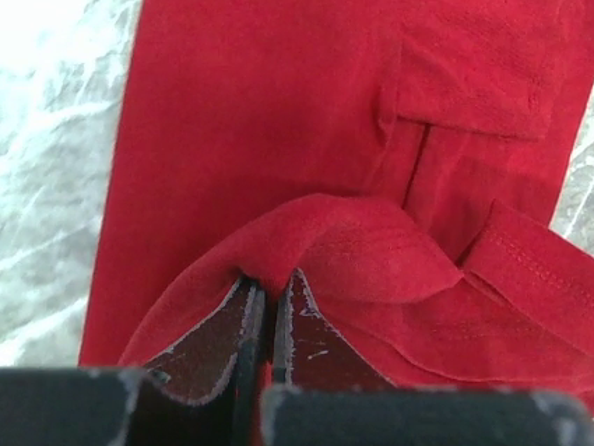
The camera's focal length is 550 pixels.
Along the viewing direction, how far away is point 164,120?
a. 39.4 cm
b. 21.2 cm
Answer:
b.
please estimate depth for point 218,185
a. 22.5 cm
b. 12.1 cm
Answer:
a.
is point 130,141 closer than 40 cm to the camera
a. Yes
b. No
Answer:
a.
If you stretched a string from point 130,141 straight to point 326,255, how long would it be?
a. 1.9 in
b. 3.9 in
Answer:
b.
